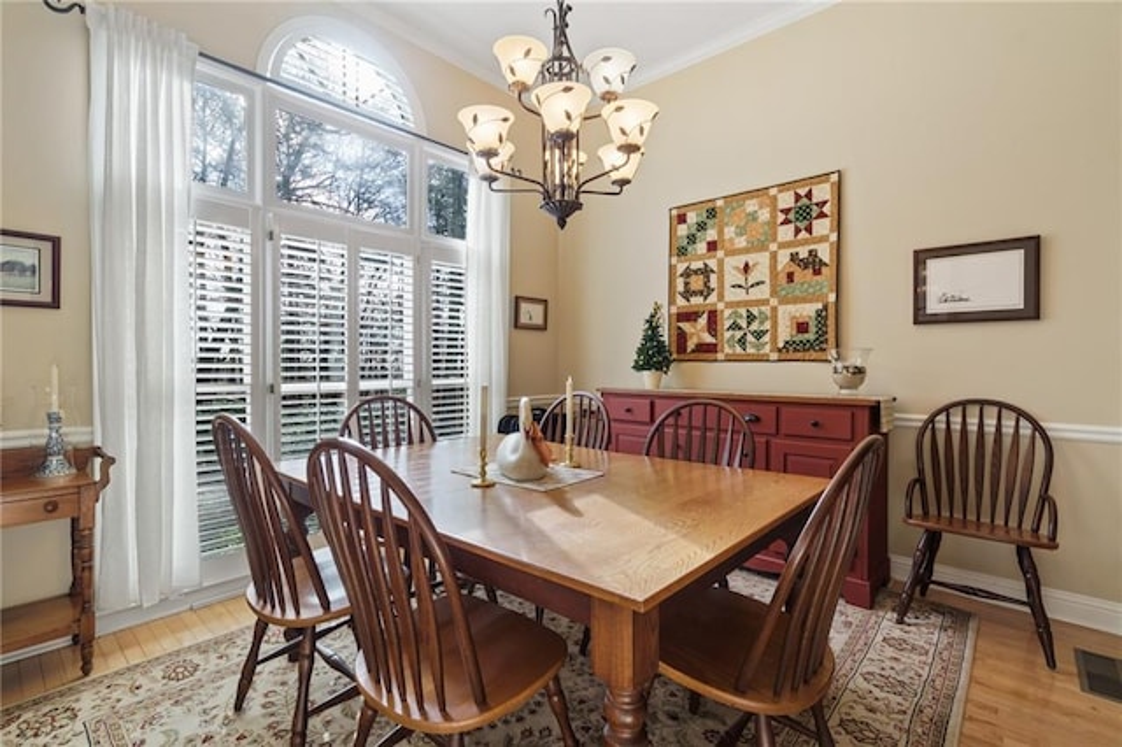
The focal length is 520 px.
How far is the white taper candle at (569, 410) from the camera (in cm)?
196.9
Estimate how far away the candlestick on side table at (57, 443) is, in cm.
201.4
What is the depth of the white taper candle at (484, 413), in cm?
162.7
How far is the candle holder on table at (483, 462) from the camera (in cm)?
168.8
